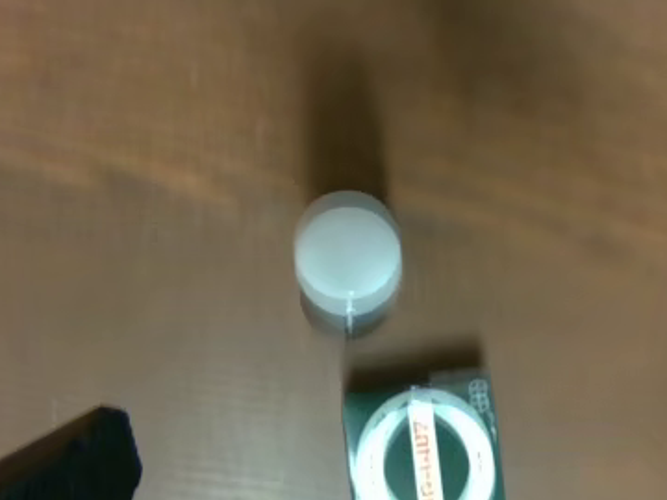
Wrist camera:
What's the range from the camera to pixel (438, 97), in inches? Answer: 10.9 in
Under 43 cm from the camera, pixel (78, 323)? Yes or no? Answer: Yes
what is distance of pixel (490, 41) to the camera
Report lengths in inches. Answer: 11.0 in
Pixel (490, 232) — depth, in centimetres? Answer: 27.4 cm
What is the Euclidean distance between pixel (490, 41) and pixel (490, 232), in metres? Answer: 0.092 m
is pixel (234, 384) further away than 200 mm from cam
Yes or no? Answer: Yes
